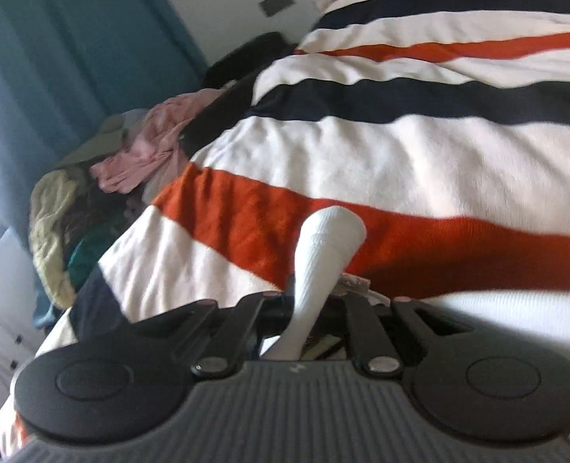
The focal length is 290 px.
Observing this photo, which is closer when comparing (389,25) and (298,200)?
(298,200)

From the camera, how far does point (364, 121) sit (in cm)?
28.9

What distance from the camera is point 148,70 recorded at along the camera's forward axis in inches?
51.00

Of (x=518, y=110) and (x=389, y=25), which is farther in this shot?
(x=389, y=25)

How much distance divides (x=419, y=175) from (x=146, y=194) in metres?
0.90

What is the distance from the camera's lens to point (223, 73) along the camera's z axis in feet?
4.54

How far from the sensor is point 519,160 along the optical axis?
6.15 inches

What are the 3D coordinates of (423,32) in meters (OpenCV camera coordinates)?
(0.246, -0.354, 0.396)

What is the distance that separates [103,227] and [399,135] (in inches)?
38.27

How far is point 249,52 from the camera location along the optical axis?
1.23m

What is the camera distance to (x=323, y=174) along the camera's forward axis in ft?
0.87

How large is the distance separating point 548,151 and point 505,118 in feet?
0.20

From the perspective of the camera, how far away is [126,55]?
1187mm

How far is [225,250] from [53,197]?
1.09 metres

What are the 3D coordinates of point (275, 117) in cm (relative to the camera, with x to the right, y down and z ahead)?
(-1.4, -15.8, 38.9)

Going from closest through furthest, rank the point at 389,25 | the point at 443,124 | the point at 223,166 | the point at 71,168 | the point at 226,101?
the point at 443,124 < the point at 223,166 < the point at 389,25 < the point at 226,101 < the point at 71,168

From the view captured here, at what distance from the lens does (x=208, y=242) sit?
282 mm

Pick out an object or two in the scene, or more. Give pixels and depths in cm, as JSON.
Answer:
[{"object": "teal curtain", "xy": [77, 45], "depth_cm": 98.5}]
